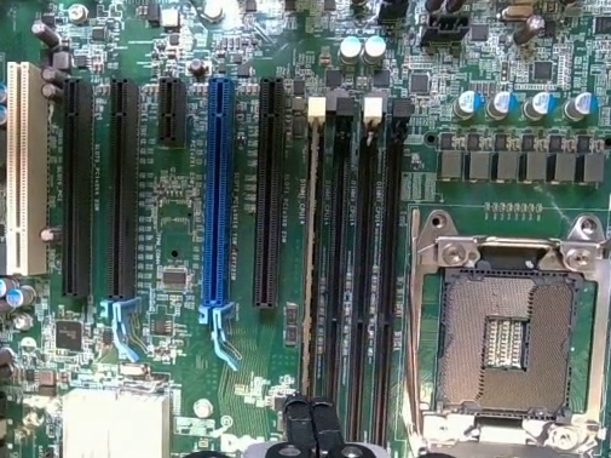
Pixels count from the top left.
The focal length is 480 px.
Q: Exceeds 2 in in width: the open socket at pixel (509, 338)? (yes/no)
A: yes
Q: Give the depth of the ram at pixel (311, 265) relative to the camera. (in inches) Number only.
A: 7.6
